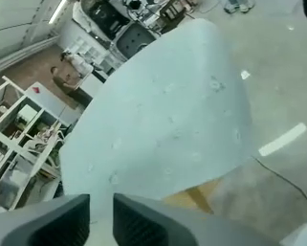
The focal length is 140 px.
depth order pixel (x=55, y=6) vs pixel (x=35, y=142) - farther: pixel (x=55, y=6)
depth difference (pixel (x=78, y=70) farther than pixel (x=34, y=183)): 1.55 m
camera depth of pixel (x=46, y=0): 2.24 m
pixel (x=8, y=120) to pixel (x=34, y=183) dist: 1.22 m
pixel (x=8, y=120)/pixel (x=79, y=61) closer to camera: pixel (x=8, y=120)
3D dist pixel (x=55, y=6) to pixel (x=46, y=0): 0.59 m
